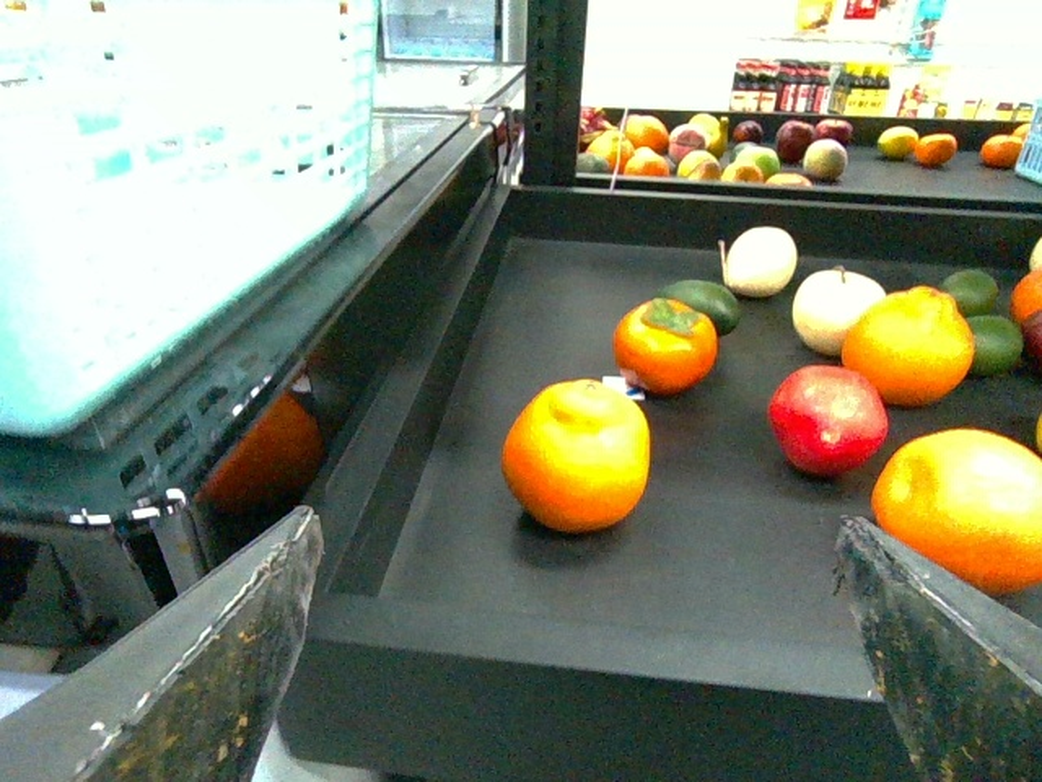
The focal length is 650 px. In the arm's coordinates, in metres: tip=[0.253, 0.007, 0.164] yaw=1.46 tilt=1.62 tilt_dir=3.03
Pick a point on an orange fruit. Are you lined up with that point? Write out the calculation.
Orange fruit: pixel (573, 455)
Going straight down, the gripper lands: below the picture
Gap right in the picture ≈ 0.028 m
Gap up in the picture ≈ 0.249 m
Picture right, in the arm's axes = (cos(yaw), sin(yaw)) = (cos(1.46), sin(1.46)) = (0.111, 0.994)
Picture up, in the arm's axes = (-sin(yaw), cos(yaw)) = (-0.994, 0.111)
Move = gap right × picture right + gap up × picture up = 0.028 × (0.111, 0.994) + 0.249 × (-0.994, 0.111) = (-0.244, 0.055) m
New position = tip + move = (0.253, 0.007) + (-0.244, 0.055) = (0.009, 0.062) m
Length of the move = √((-0.244)² + 0.055²) = 0.250 m
Lined up (within 0.02 m)? 0.250 ≥ 0.02, so no
